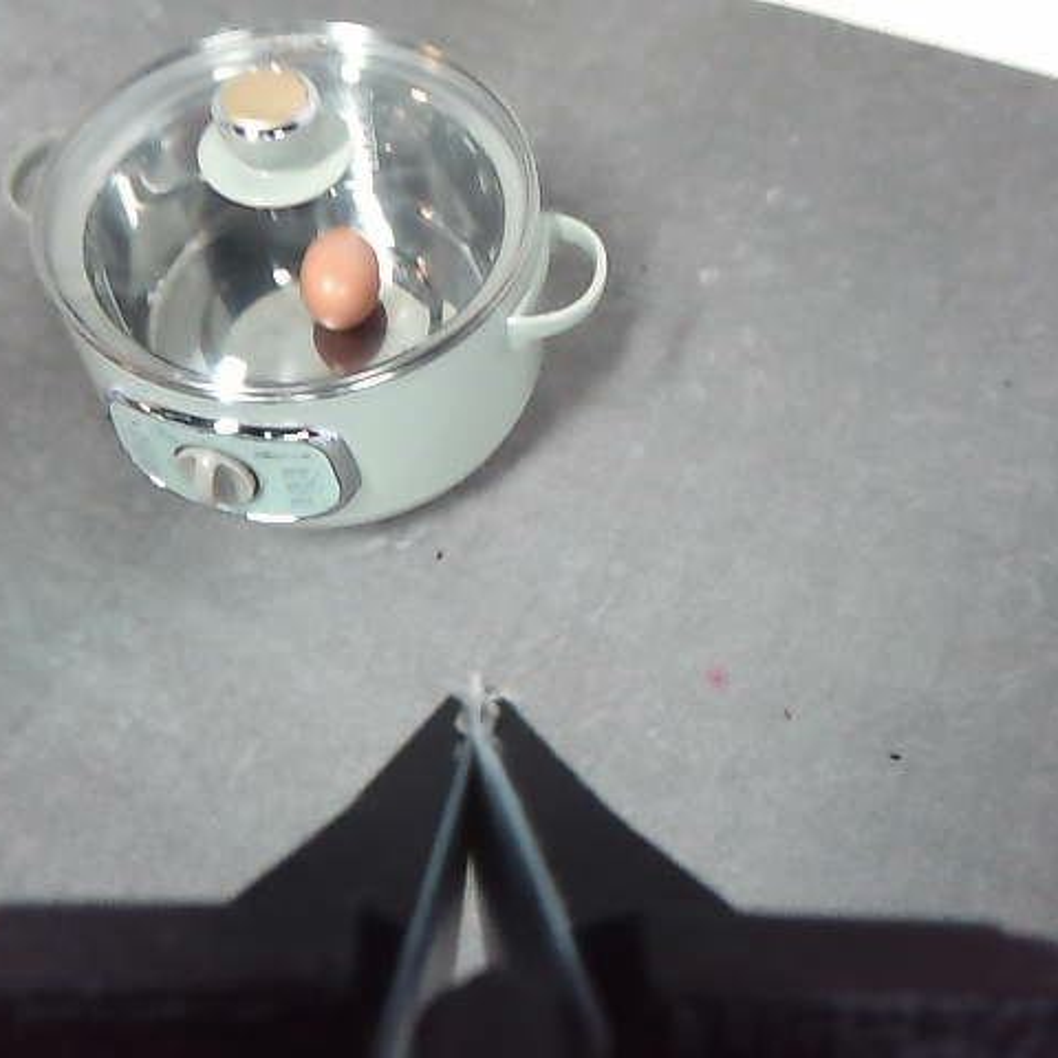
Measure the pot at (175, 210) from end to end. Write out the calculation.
True size ~ 25.8 cm
Edges: (165, 59), (457, 481)
Apparent size = sqrt((457 - 165)**2 + (481 - 59)**2) = 513 px
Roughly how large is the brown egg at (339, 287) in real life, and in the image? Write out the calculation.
True size ~ 5.3 cm
Edges: (339, 228), (339, 329)
Apparent size = 329 - 228 = 101 px
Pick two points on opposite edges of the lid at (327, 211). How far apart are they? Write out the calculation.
True size ~ 23.7 cm
Edges: (36, 211), (536, 211)
Apparent size = 536 - 36 = 500 px
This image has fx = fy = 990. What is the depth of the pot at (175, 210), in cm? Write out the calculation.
Distance from the camera = focal length * true size / apparent size = 990 * 25.8 / 513 = 49.8 cm
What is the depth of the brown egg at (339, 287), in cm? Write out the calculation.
Distance from the camera = focal length * true size / apparent size = 990 * 5.3 / 101 = 52.0 cm
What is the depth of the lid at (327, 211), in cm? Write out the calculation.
Distance from the camera = focal length * true size / apparent size = 990 * 23.7 / 500 = 46.9 cm
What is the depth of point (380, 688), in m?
0.499
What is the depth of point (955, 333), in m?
0.591
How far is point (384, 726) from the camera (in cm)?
49.0
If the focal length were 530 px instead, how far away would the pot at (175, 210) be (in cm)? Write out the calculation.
Distance from the camera = focal length * true size / apparent size = 530 * 25.8 / 513 = 26.7 cm
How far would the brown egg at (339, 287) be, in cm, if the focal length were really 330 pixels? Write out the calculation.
Distance from the camera = focal length * true size / apparent size = 330 * 5.3 / 101 = 17.3 cm
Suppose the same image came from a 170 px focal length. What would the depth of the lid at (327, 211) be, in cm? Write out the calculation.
Distance from the camera = focal length * true size / apparent size = 170 * 23.7 / 500 = 8.1 cm
